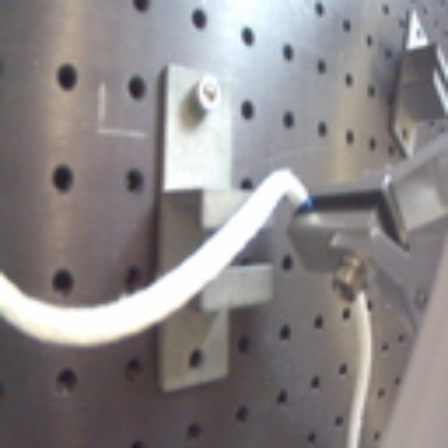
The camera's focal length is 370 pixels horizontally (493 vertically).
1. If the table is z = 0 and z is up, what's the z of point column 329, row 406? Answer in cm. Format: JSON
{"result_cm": 0.0}
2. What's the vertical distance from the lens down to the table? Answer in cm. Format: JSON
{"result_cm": 11.5}
